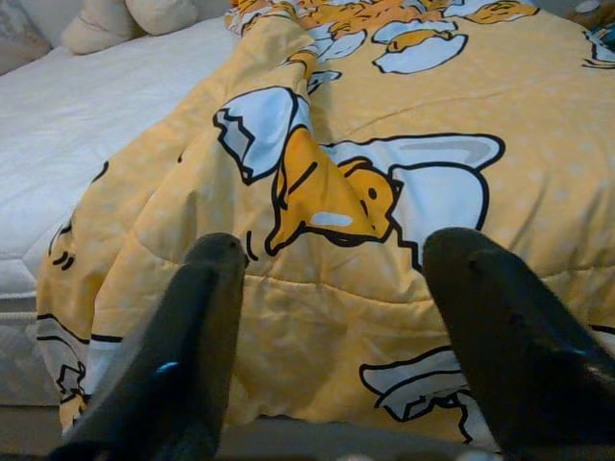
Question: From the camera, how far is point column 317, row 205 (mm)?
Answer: Around 351 millimetres.

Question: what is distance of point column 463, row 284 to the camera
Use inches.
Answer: Close to 3.3 inches.

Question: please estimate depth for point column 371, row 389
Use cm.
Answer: It's about 38.2 centimetres away.

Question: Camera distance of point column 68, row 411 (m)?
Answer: Roughly 0.475 metres.

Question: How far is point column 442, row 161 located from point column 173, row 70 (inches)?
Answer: The distance is about 30.8 inches.

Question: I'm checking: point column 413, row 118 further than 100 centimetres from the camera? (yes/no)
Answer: No

